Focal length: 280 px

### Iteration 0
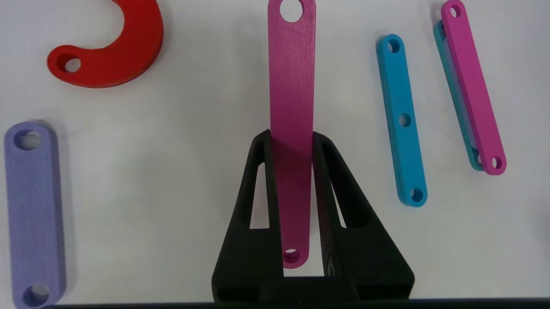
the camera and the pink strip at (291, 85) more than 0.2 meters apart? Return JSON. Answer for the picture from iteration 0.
{"value": false}

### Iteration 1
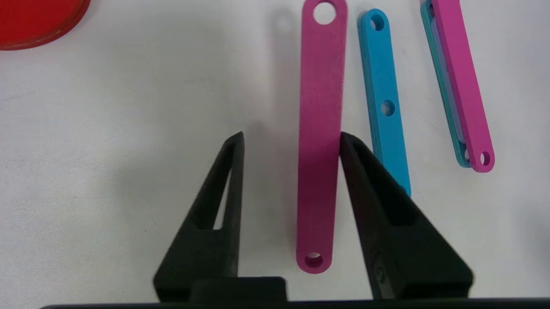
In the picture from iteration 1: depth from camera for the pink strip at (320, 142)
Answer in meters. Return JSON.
{"value_m": 0.117}
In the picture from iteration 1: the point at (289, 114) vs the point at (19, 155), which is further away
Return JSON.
{"value": "point at (289, 114)"}
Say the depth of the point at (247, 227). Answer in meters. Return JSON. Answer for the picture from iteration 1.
{"value_m": 0.137}
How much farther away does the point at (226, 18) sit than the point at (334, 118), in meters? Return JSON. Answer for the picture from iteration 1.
{"value_m": 0.026}
